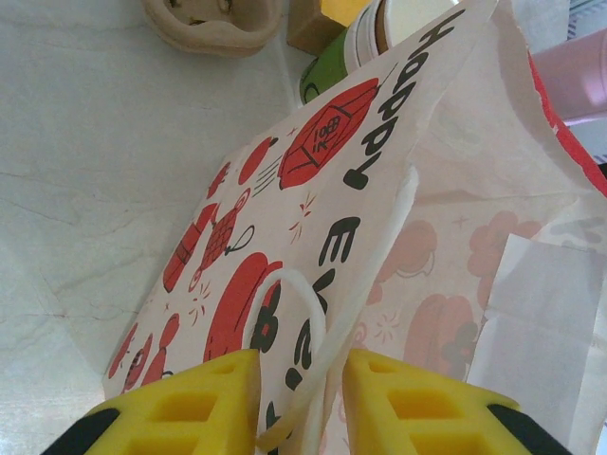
pixel (466,244) z-depth: 20.7 cm
pixel (16,407) depth from viewpoint: 25.6 cm
farther from lens, pixel (211,262) or pixel (80,127): pixel (80,127)
pixel (315,438) vs pixel (31,312) nearer: pixel (315,438)
